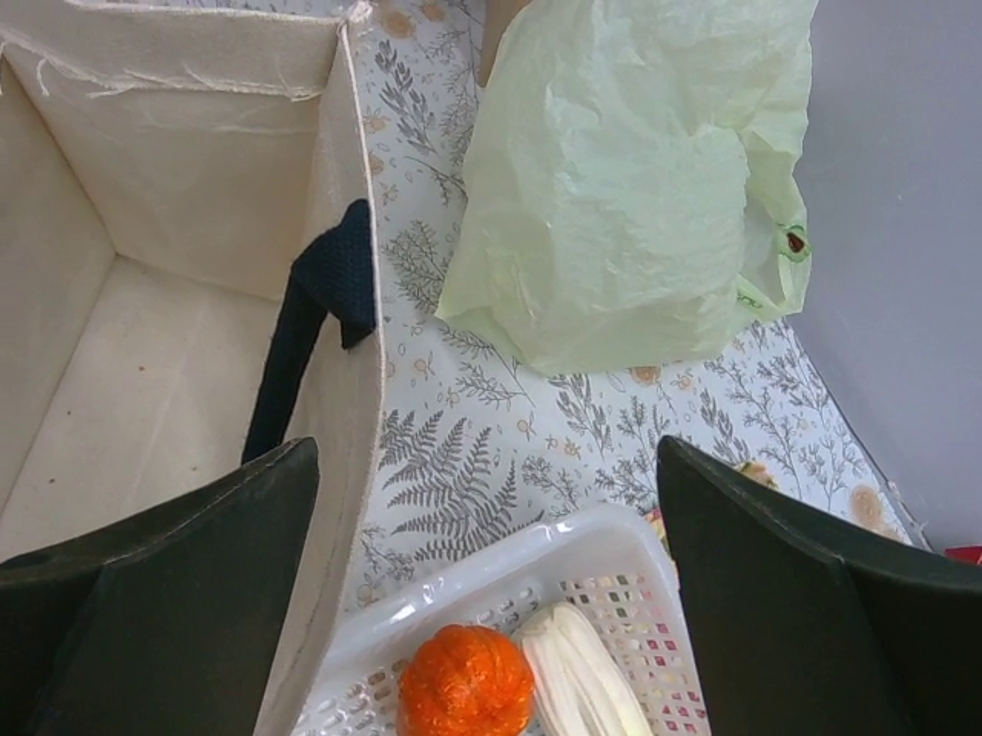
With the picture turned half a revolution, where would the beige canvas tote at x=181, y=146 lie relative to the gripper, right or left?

right

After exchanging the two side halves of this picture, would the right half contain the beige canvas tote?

yes

